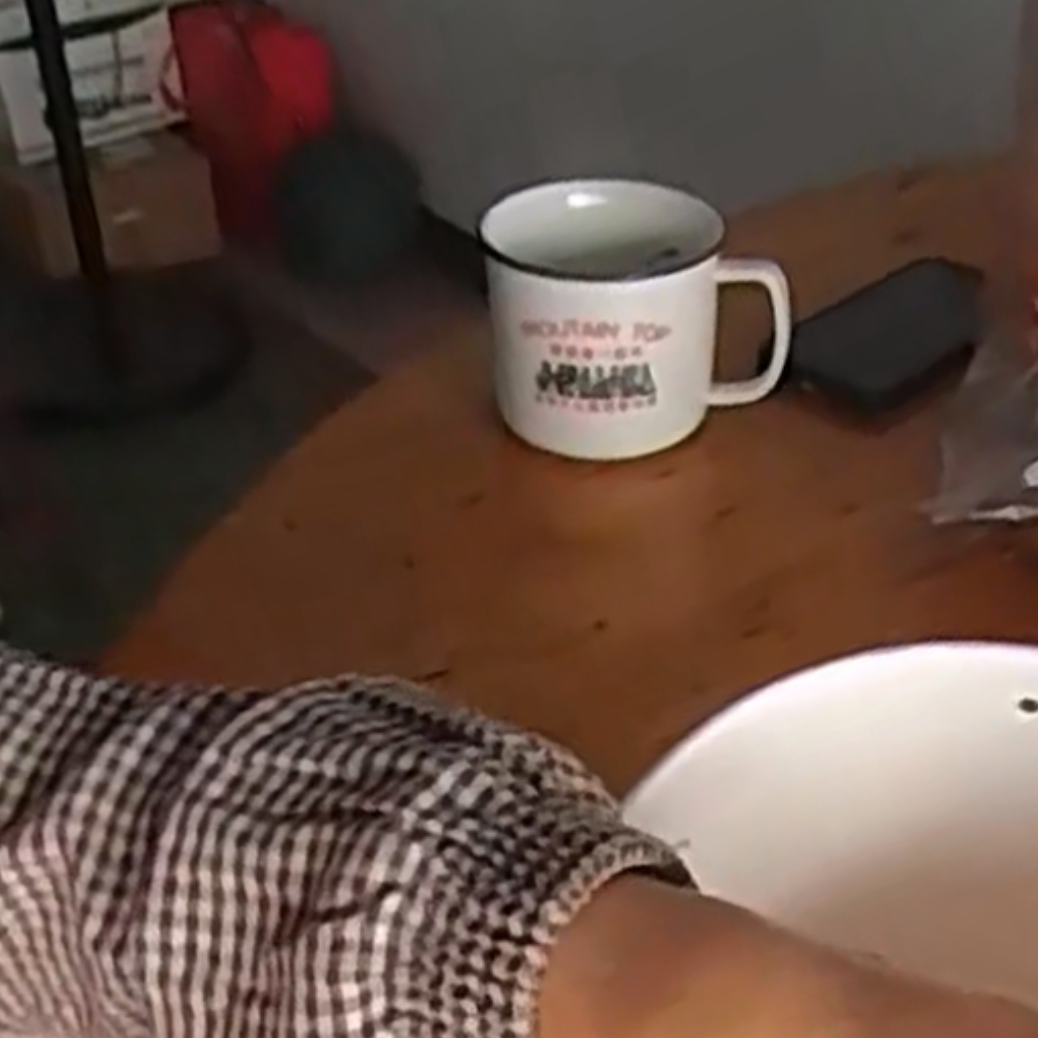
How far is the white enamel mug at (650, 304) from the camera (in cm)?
70.1
